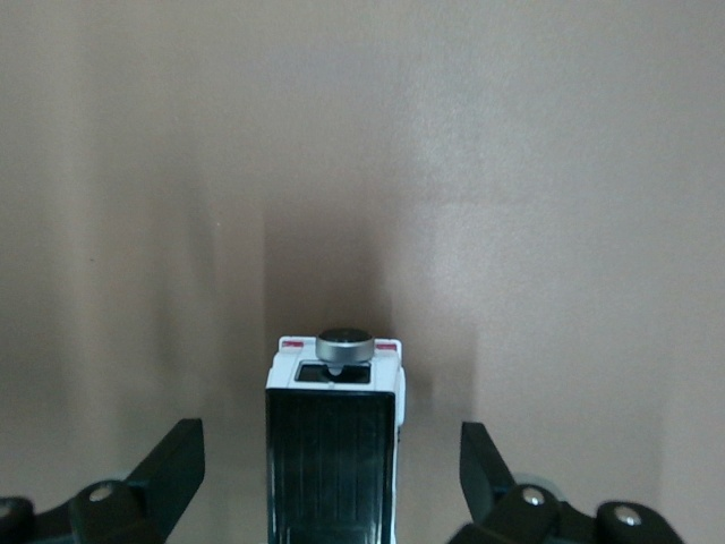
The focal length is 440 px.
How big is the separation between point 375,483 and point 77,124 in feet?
0.60

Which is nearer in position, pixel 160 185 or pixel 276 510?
pixel 276 510

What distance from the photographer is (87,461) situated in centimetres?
19.8

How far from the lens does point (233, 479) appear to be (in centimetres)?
19.9

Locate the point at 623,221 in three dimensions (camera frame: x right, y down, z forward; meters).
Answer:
(0.107, -0.022, 0.181)

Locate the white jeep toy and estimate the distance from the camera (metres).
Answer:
(334, 443), 0.144 metres

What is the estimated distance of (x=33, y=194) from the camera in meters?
0.18

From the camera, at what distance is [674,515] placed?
198mm

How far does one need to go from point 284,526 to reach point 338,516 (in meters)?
0.02

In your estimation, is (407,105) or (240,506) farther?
(240,506)

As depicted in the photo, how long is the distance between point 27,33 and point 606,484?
311 mm

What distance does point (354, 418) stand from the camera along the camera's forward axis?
143 mm

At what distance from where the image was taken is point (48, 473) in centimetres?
19.9

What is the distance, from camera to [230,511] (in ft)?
0.66

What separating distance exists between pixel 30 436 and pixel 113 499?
0.13 meters

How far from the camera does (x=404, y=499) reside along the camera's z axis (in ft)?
0.65

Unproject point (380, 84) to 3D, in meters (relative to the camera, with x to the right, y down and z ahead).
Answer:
(0.006, -0.076, 0.175)

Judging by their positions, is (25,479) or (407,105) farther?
(25,479)
